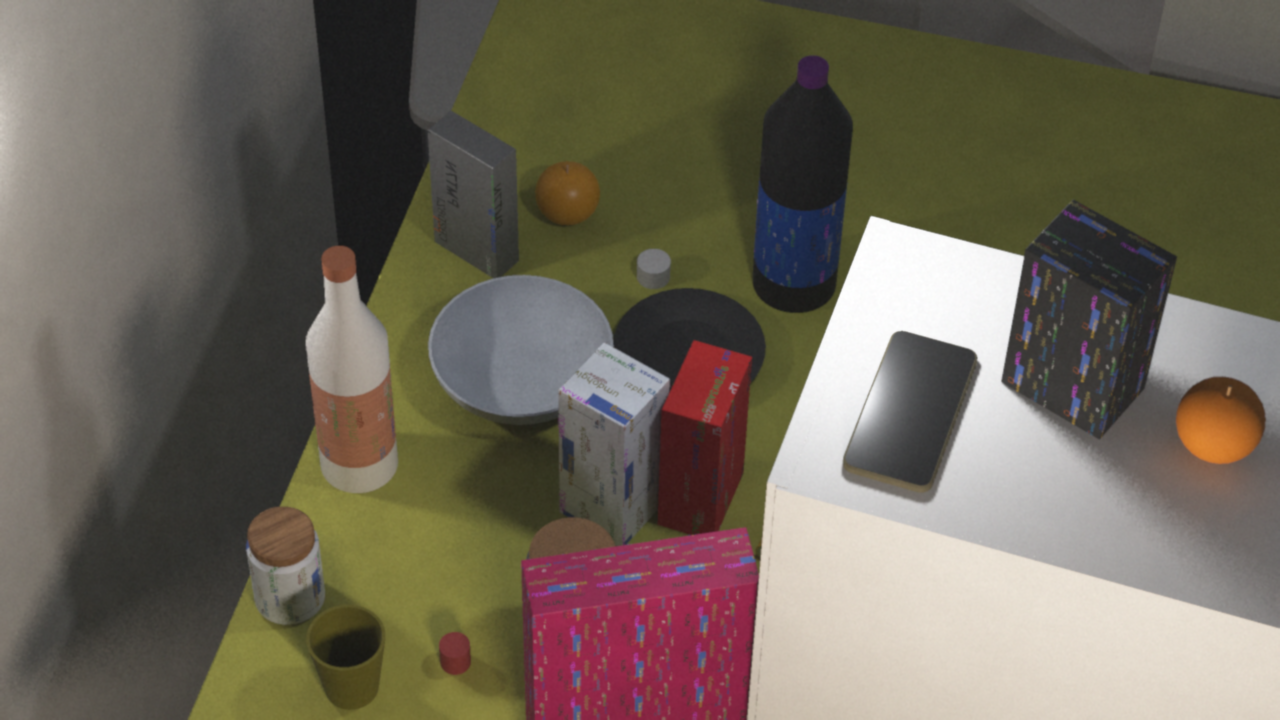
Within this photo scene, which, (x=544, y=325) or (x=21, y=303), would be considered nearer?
(x=21, y=303)

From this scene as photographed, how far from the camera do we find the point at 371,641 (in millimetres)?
2516

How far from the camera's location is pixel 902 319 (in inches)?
88.41

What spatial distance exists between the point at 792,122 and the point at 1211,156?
0.584 metres

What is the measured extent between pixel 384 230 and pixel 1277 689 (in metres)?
2.237

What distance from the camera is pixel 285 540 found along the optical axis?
8.240ft

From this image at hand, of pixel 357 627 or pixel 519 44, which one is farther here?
pixel 519 44

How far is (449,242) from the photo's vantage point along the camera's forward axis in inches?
113.16

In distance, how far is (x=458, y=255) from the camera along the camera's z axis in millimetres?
2879

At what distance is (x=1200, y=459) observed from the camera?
84.95 inches

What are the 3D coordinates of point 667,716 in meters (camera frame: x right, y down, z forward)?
(0.024, 0.313, 2.413)

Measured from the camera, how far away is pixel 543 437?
2729mm

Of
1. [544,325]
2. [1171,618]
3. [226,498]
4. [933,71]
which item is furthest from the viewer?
[226,498]

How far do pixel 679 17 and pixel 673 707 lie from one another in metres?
0.997

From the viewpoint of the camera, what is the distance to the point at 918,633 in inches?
87.14

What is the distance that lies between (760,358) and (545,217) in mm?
302

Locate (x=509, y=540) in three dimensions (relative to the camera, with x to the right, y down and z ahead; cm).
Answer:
(-12.6, 17.4, 264.8)
